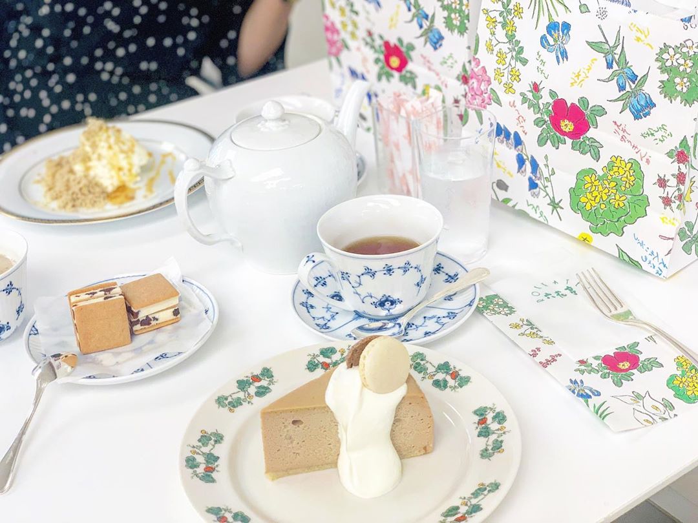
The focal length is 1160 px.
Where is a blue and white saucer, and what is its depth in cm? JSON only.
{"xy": [415, 328], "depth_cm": 91.3}
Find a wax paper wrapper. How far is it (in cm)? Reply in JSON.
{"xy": [139, 345], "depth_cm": 91.9}
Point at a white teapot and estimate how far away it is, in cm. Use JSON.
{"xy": [276, 181], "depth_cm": 95.6}
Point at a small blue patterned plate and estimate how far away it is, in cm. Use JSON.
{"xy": [157, 358], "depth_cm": 89.9}
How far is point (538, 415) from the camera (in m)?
0.83
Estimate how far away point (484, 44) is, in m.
0.99
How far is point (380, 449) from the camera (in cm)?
78.8
